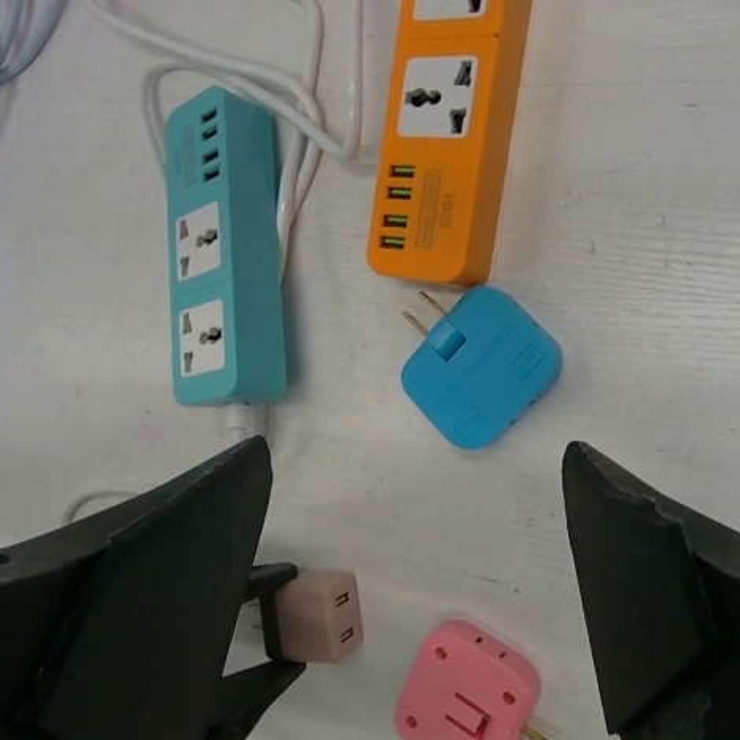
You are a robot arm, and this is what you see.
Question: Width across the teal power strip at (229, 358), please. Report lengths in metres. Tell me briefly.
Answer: 0.055 meters, roughly.

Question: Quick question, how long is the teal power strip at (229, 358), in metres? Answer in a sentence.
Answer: I'd guess 0.158 meters.

